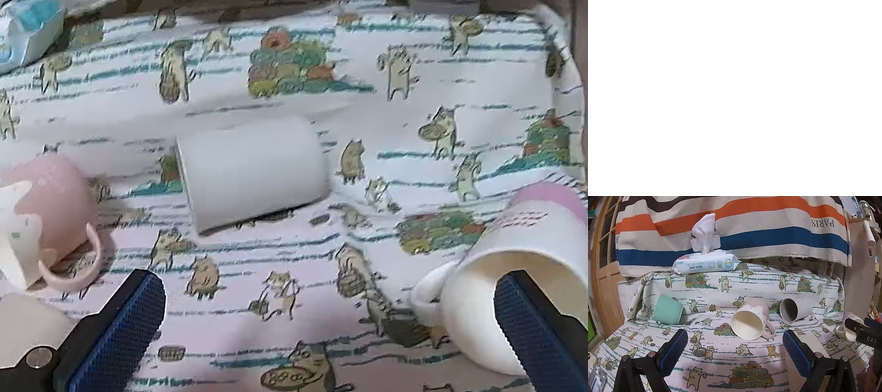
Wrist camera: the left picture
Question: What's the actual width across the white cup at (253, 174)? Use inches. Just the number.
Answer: 2.9

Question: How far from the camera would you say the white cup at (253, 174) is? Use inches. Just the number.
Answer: 11.4

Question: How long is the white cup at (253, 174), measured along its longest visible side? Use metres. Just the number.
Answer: 0.112

